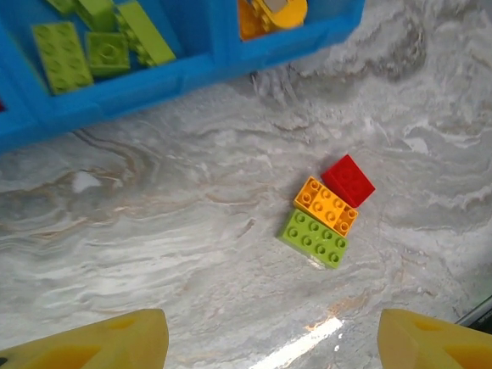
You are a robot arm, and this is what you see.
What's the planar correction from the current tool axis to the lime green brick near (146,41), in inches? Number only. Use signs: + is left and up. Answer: [+4.3, +2.9]
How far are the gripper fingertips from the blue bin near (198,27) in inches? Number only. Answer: 10.2
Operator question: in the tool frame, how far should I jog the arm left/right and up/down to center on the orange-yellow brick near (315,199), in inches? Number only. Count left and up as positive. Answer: [-1.7, -2.6]
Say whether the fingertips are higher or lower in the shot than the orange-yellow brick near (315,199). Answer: lower
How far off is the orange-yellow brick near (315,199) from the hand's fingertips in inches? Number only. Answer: 9.5
